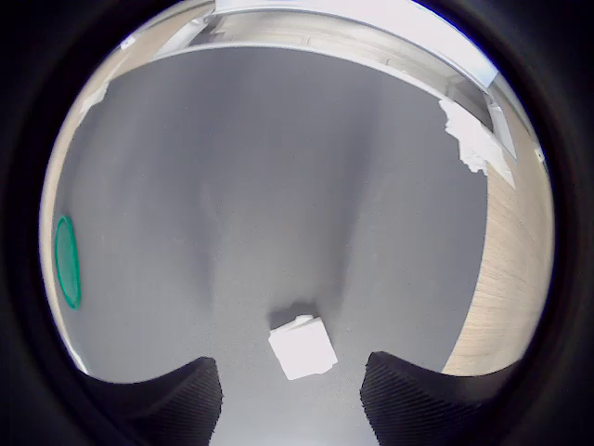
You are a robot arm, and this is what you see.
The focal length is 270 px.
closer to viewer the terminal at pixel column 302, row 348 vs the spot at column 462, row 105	The terminal at pixel column 302, row 348.
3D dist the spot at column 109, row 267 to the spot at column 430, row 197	182 millimetres.
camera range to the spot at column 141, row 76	113 millimetres.
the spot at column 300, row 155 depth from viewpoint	113 millimetres.
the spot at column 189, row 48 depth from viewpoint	115 millimetres.
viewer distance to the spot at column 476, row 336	113 millimetres.
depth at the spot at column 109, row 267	108 millimetres.
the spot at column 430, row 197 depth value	114 millimetres.
